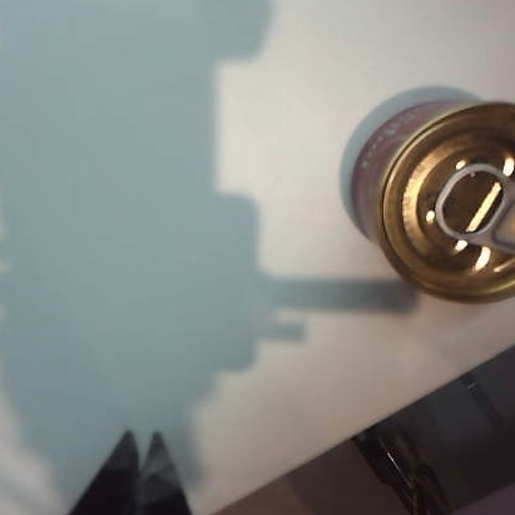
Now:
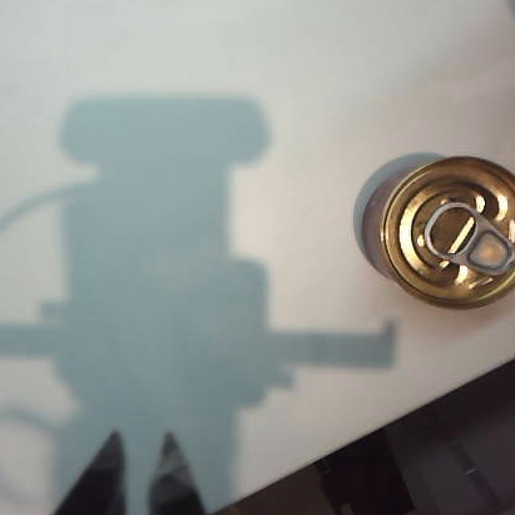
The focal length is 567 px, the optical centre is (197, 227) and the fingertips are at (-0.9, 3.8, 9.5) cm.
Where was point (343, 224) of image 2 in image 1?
[329, 185]
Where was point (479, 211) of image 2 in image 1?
[507, 174]
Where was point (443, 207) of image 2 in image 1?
[461, 171]
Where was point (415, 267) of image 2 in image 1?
[422, 251]
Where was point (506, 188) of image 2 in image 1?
out of view
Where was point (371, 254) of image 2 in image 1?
[366, 229]
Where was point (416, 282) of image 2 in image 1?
[423, 270]
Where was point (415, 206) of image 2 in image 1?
[424, 170]
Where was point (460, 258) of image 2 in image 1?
[482, 238]
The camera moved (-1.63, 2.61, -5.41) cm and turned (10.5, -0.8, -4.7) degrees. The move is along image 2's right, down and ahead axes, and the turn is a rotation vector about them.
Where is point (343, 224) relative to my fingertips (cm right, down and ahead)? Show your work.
Match in image 1: (329, 185)
Lens distortion: small
Without the rotation = (329, 185) rotated by (-10.5, 0.8, 4.7) degrees = (337, 301)
Shift in y = 301 − 224 = 77 px
Pixels from centre = 301 − 227 = 74 px
Depth = (focal length × move down − pixels from centre × move ahead) ÷ shift = (567 × 2.61 − 74 × (-5.41)) ÷ 77 = (1479.87 − (-400.34)) ÷ 77 = 1880.21 ÷ 77 = 24.4 cm
Right of the camera = (x − centre x) × depth ÷ focal length = (343 − 197) × 24.4 ÷ 567 = 6.3 cm
Down from the camera = (y − centre y) × depth ÷ focal length = (224 − 227) × 24.4 ÷ 567 = -0.1 cm
From the fingertips = (right, down, depth) − fingertips = (6.3, -0.1, 24.4) − (-0.9, 3.8, 9.5) = (7.2, -3.9, 14.9) cm
Between the fingers? no
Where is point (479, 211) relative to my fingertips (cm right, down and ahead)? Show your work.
Match in image 1: (507, 174)
Lens distortion: small
Without the rotation = (507, 174) rotated by (-10.5, 0.8, 4.7) degrees = (518, 304)
Shift in y = 304 − 211 = 93 px
Pixels from centre = 304 − 227 = 77 px
Depth = (focal length × move down − pixels from centre × move ahead) ÷ shift = (567 × 2.61 − 77 × (-5.41)) ÷ 93 = (1479.87 − (-416.57)) ÷ 93 = 1896.44 ÷ 93 = 20.4 cm
Right of the camera = (x − centre x) × depth ÷ focal length = (479 − 197) × 20.4 ÷ 567 = 10.1 cm
Down from the camera = (y − centre y) × depth ÷ focal length = (211 − 227) × 20.4 ÷ 567 = -0.6 cm
From the fingertips = (right, down, depth) − fingertips = (10.1, -0.6, 20.4) − (-0.9, 3.8, 9.5) = (11.0, -4.4, 10.9) cm
Between the fingers? no
